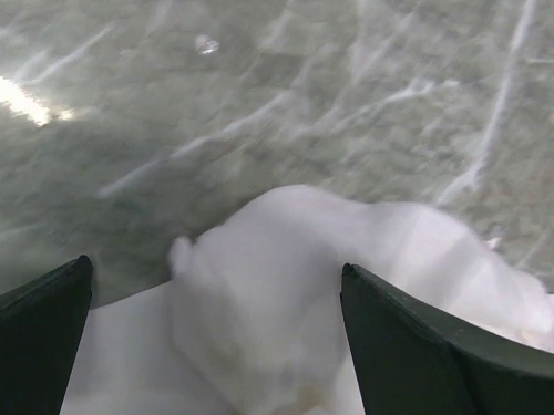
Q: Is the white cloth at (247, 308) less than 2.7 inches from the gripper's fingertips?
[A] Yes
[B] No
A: [A] Yes
